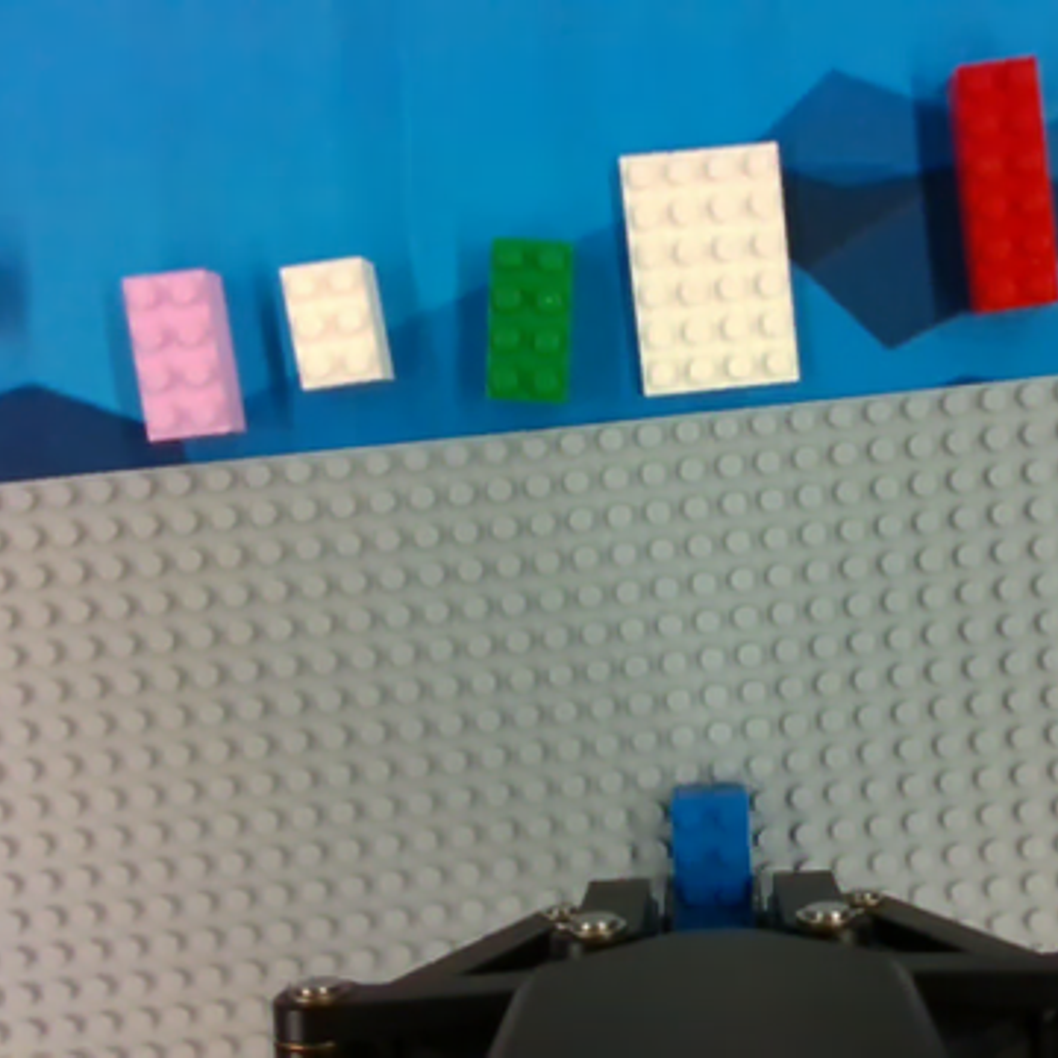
Across the image, toward the red block at pixel (1003, 177), which way does the grey baseplate at pixel (233, 721) need to go? Left or right? Right
Within the camera frame, is the grey baseplate at pixel (233, 721) situated up or down from the longer pink brick at pixel (174, 312)? Down
which way does the red block at pixel (1003, 177) need to move to get to the small blue Lego block at pixel (709, 806)? left or right? Left
Horizontally in the photo, is the path from the longer pink brick at pixel (174, 312) to the red block at pixel (1003, 177) to the right or to the left? Right
